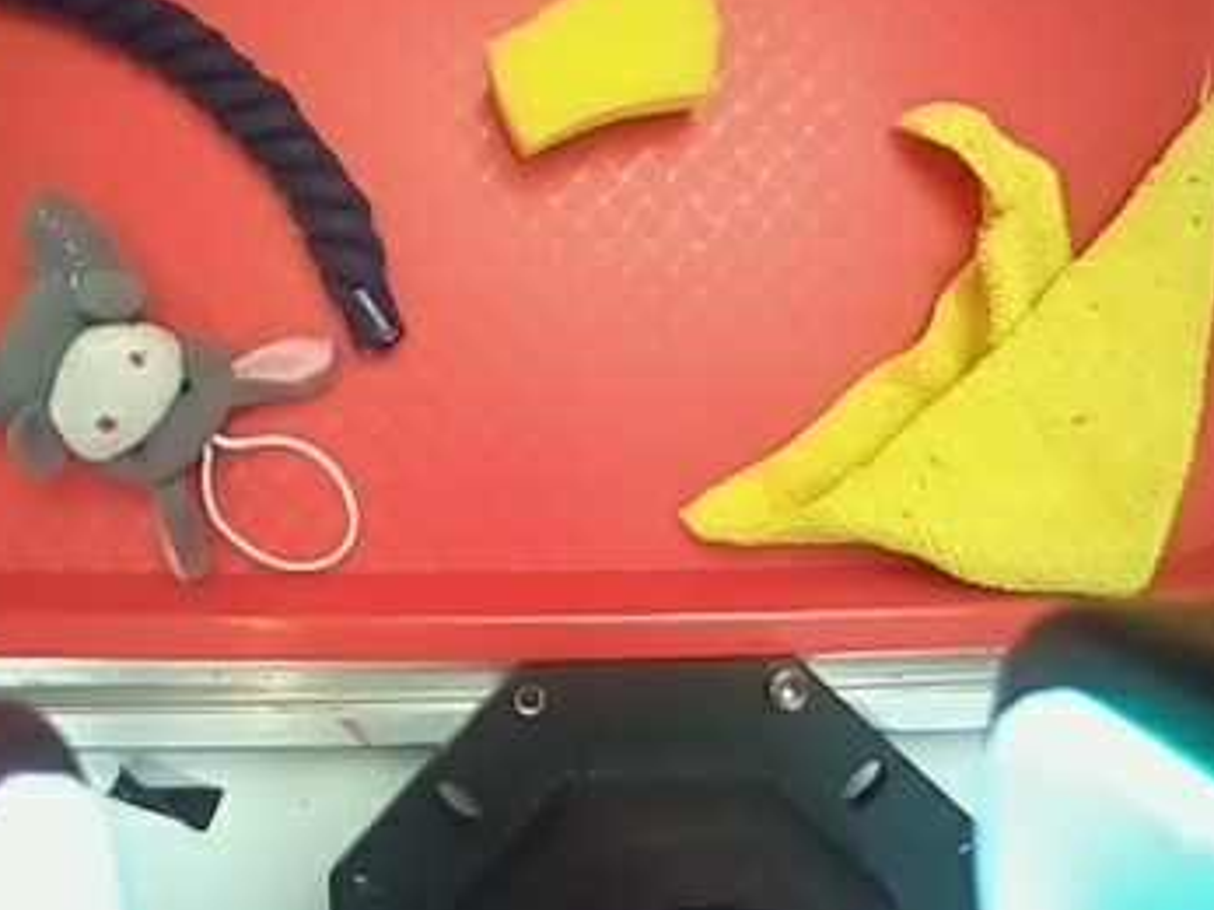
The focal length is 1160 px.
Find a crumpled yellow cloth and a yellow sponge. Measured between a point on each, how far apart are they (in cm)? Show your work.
Crumpled yellow cloth: pixel (1030, 386), depth ≈ 27.0 cm
Yellow sponge: pixel (607, 40), depth ≈ 26.9 cm
Offset across the image ≈ 12.9 cm
Depth offset = 27.0 - 26.9 = 0.1 cm
Total distance = sqrt(offset across the image^2 + depth offset^2) = sqrt(12.9^2 + 0.1^2) = 12.9 cm
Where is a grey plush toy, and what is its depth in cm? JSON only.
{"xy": [103, 379], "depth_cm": 25.3}
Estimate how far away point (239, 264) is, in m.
0.285
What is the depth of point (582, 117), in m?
0.270
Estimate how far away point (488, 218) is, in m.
0.287
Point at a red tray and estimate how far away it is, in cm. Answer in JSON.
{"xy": [551, 575], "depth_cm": 28.1}
